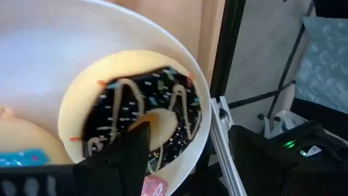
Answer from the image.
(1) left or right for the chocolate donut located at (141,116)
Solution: left
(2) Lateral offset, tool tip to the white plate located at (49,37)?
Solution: 6.9 centimeters left
